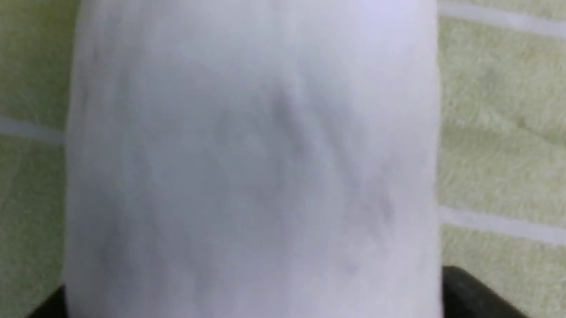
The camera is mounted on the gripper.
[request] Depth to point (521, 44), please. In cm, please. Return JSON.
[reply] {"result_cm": 12.5}
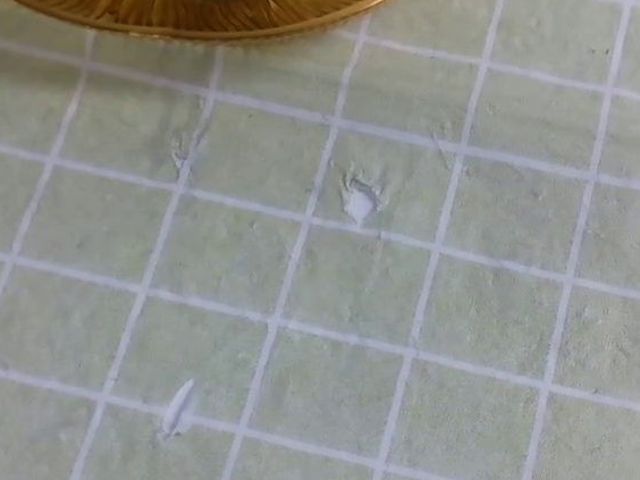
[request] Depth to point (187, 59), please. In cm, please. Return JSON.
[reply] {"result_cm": 40.3}
